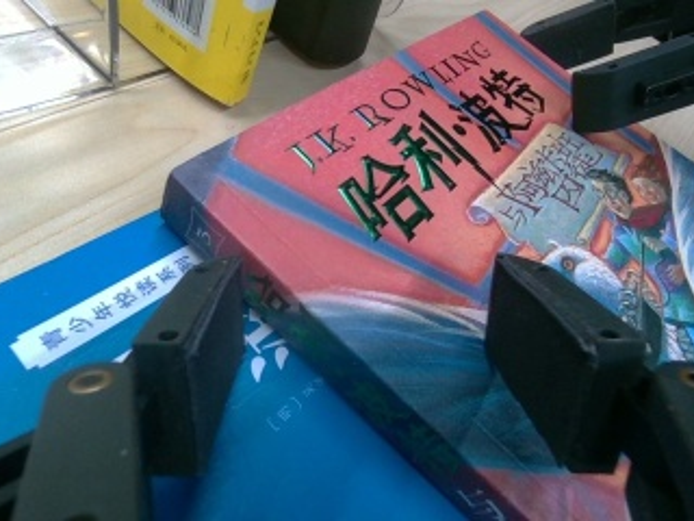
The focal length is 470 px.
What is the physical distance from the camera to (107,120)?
0.557 ft

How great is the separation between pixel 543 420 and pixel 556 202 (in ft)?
0.278

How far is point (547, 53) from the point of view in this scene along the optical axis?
211 millimetres

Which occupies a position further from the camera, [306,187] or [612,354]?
[306,187]

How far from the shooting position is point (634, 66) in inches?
6.22

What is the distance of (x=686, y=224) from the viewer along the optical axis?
0.538ft

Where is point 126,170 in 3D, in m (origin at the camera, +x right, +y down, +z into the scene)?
(-0.077, -0.032, 0.161)

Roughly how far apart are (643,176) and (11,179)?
21.4cm

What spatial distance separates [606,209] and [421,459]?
10.7 cm

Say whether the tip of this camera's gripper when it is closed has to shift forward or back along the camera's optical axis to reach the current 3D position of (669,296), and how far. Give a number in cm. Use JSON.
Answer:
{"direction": "forward", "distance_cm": 2.3}

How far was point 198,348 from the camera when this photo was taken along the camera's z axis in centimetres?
6.5

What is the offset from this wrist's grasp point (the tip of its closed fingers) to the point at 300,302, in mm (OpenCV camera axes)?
(-12, 0, -26)

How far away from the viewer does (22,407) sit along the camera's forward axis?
0.250 feet

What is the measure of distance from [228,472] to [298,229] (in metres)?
0.047

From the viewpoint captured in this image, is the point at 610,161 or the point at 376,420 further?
the point at 610,161

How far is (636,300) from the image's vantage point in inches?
5.11

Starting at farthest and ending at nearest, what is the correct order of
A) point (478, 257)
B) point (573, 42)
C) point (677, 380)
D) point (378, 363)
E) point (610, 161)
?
point (573, 42) > point (610, 161) > point (478, 257) > point (378, 363) > point (677, 380)

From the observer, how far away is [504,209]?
0.130 meters

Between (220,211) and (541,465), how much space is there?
0.250ft

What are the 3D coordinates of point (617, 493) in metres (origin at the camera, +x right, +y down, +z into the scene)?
(0.050, 0.043, 0.089)

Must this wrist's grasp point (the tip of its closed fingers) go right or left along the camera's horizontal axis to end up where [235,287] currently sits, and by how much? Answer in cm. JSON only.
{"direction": "left", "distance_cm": 2.4}

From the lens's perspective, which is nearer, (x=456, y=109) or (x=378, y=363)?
(x=378, y=363)

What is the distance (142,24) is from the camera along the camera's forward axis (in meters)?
0.185

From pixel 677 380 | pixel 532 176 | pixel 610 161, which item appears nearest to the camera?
pixel 677 380

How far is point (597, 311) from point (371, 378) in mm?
39

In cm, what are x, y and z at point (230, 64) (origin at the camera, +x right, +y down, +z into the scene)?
(-4.4, -7.4, 17.5)

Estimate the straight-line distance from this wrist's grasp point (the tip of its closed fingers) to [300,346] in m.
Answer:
0.026
